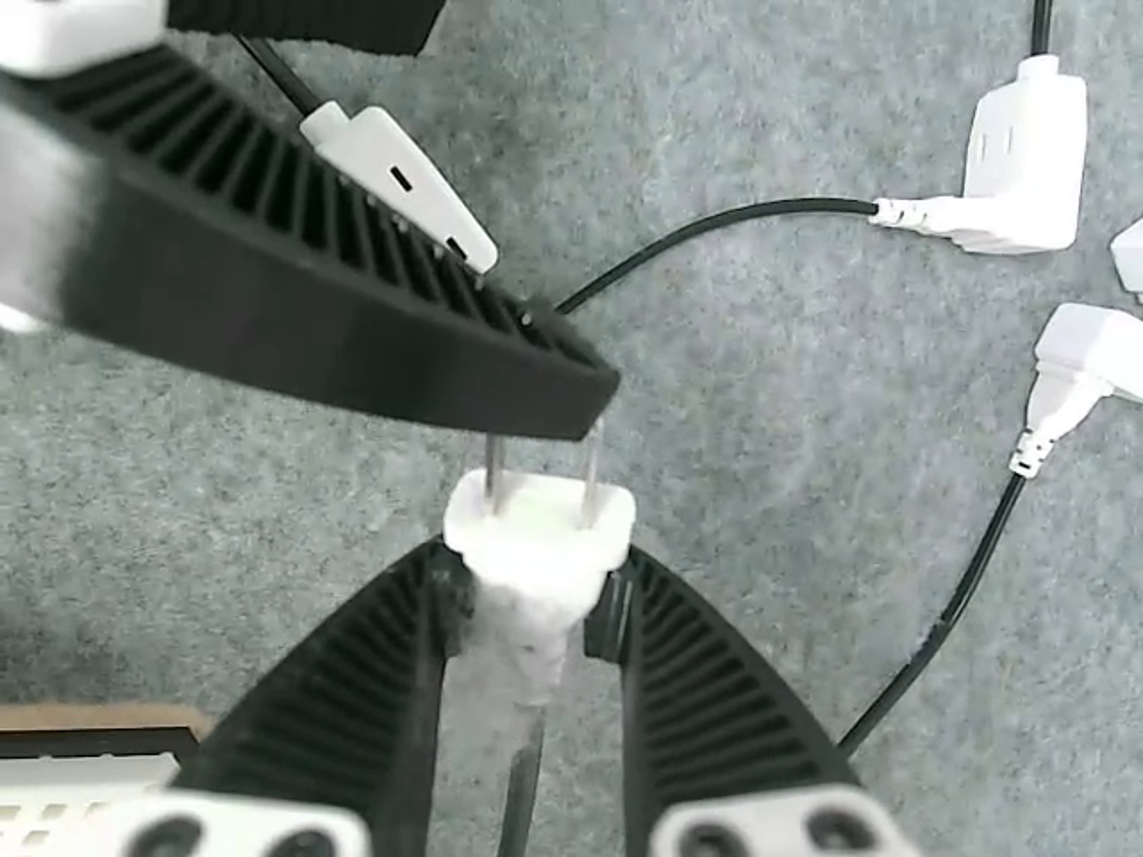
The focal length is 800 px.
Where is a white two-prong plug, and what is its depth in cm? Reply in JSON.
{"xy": [538, 536], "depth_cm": 11.1}
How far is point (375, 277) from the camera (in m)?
0.078
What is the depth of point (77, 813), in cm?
21.1
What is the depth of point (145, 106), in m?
0.072
